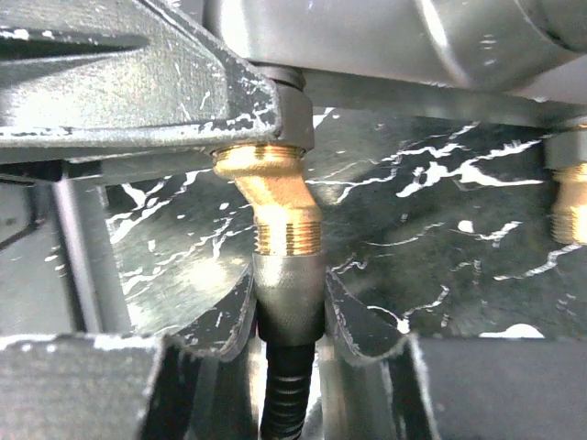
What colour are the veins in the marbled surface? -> The veins are white.
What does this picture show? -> A close-up shows a gripper's dark jaws around a grey metal collar on a hose, joined to a brass fitting under a grey metal fixture, with a black marbled surface behind.
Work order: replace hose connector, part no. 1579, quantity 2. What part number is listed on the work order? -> Part no. 1579
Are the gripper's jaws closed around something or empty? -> They are closed around the grey collar at the end of the hose.
Are my fingertips within 1 in of the point at (289, 280)? -> no
